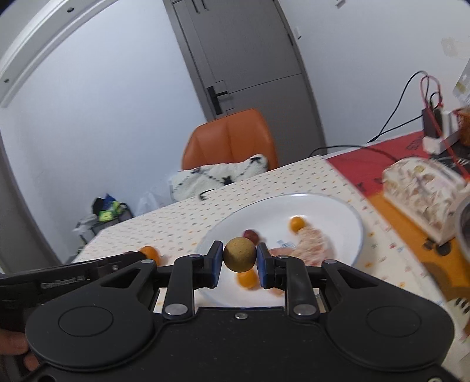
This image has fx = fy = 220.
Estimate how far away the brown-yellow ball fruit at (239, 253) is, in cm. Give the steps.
Physical size ≈ 2.1 cm
Edge pixels: (239, 237), (239, 272)
Apparent size = 272 − 237 = 35 px
Depth = focal length × physical size / apparent size = 220 × 2.1 / 35 = 13.2 cm
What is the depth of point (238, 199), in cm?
48.6
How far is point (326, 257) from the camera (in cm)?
21.9
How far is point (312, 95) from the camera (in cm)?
161.4
